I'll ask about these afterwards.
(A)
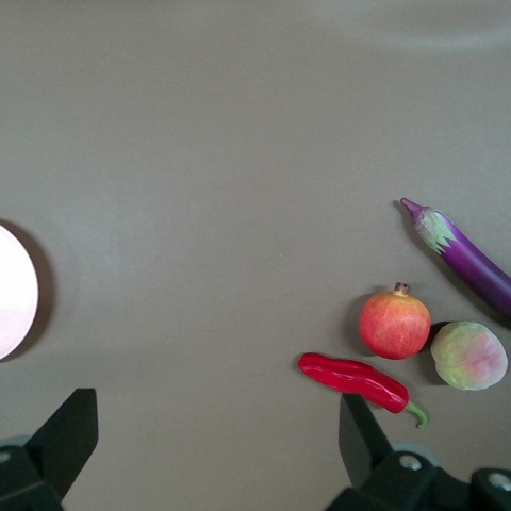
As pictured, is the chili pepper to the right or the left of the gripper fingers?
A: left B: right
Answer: B
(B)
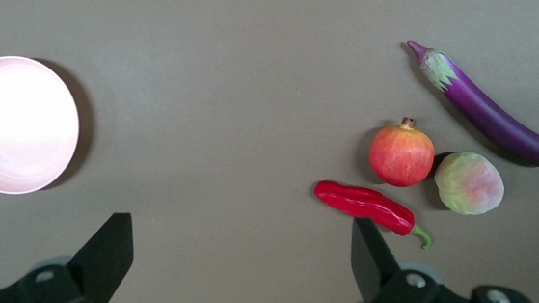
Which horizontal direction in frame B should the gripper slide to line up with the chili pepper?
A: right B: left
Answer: A
